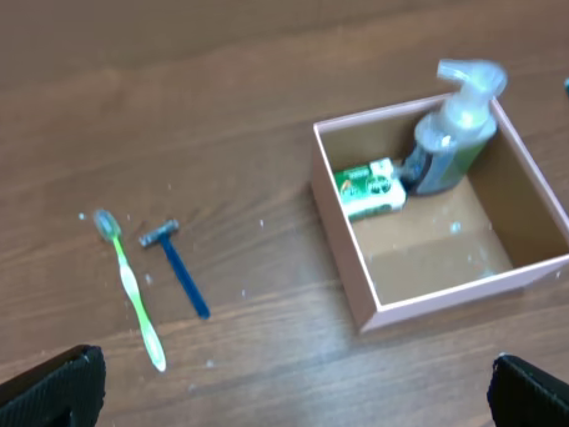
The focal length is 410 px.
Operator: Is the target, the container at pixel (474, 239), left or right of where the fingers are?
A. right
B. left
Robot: A
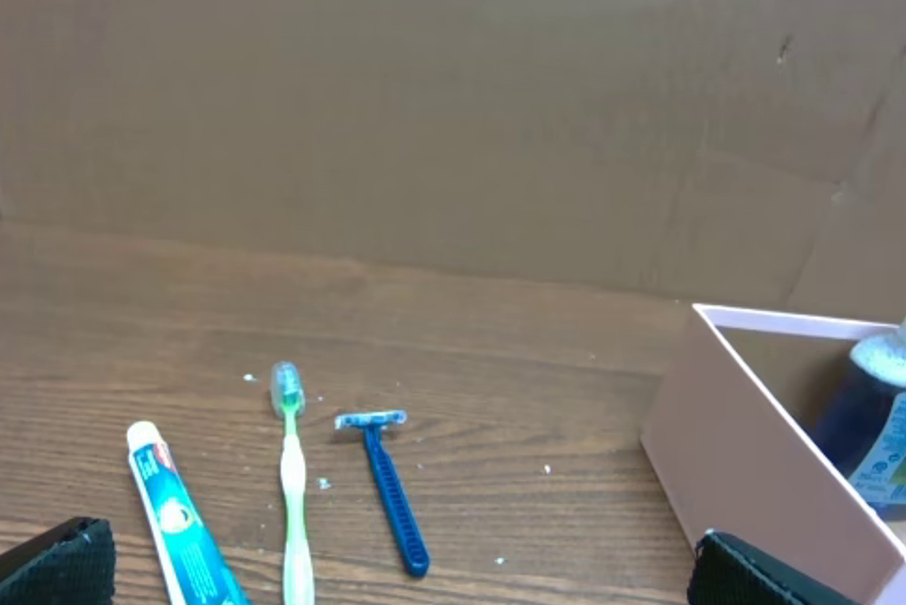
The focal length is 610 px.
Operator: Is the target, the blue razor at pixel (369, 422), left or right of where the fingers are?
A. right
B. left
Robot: B
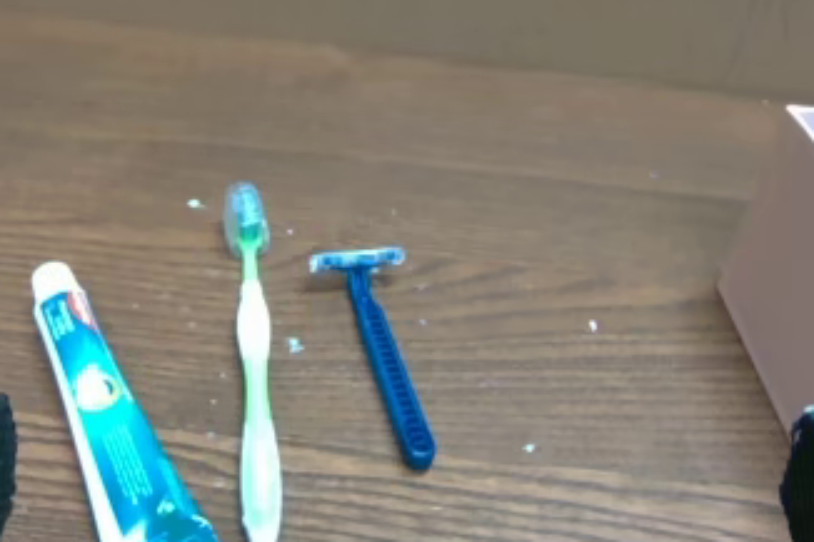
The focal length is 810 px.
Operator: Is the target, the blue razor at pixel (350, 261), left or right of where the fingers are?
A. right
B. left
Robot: B
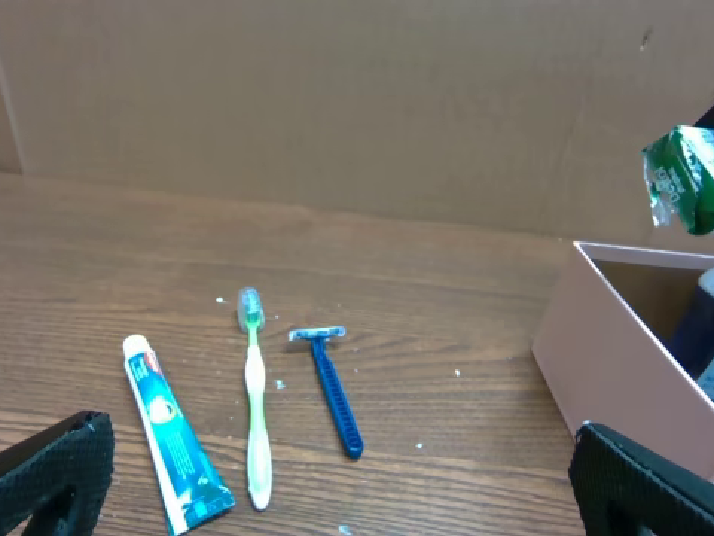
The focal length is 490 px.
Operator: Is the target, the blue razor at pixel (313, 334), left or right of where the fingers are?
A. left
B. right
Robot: A
